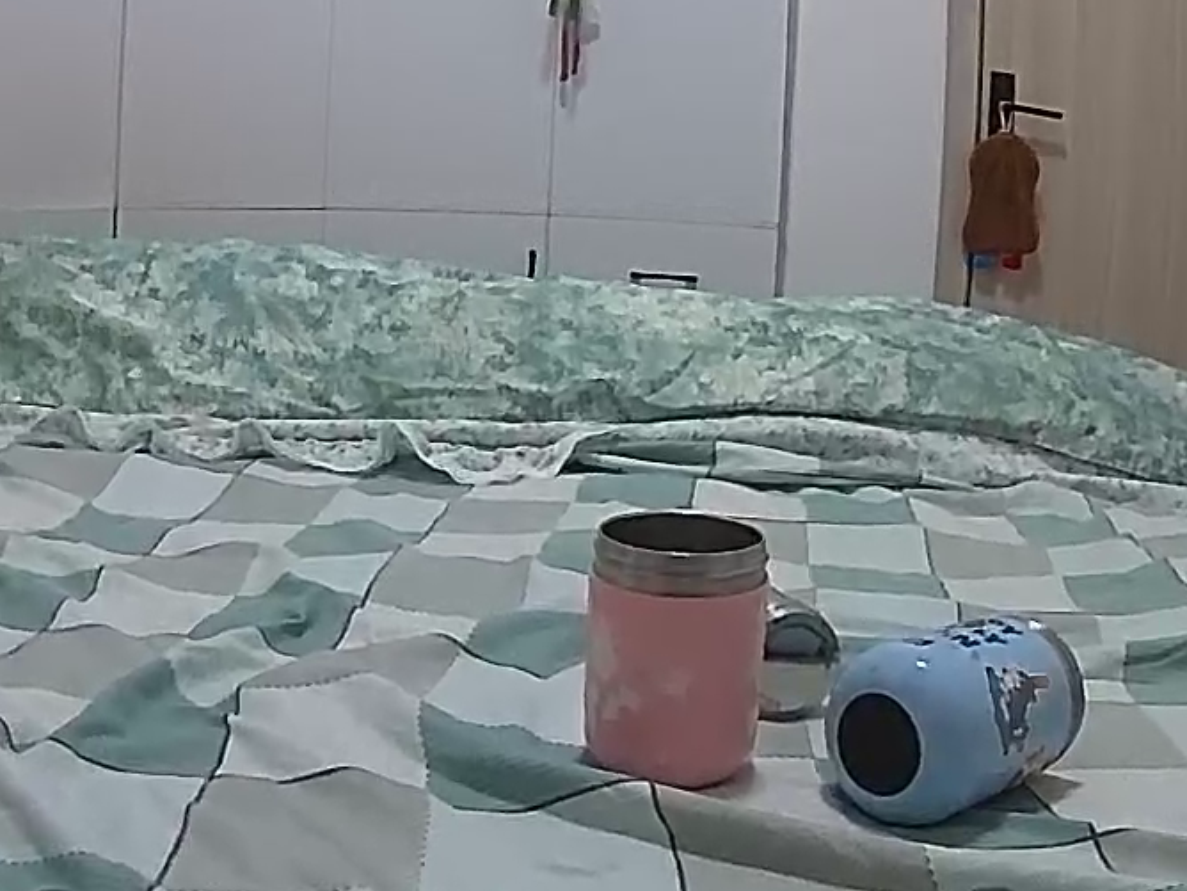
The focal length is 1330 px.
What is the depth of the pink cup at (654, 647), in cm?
58.9
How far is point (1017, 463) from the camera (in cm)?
123.8
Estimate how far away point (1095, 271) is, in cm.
234.9
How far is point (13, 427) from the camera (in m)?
1.173
